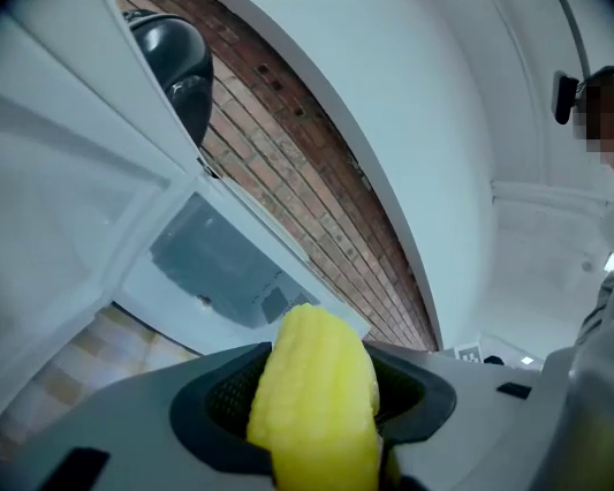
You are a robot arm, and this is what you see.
The surface at x=163, y=269 and the surface at x=379, y=332 sit about 113.0 centimeters from each other.
The estimated depth of the surface at x=346, y=399 from the camera is 6.5 centimeters.
The real-world distance between the surface at x=396, y=354 and the surface at x=346, y=399 is approximately 3.6 centimeters.
Measured from the camera, the surface at x=379, y=332 is 97.1 centimeters away.
The 3D distance between the surface at x=395, y=382 and the surface at x=463, y=325 comes to 283.6 centimeters.
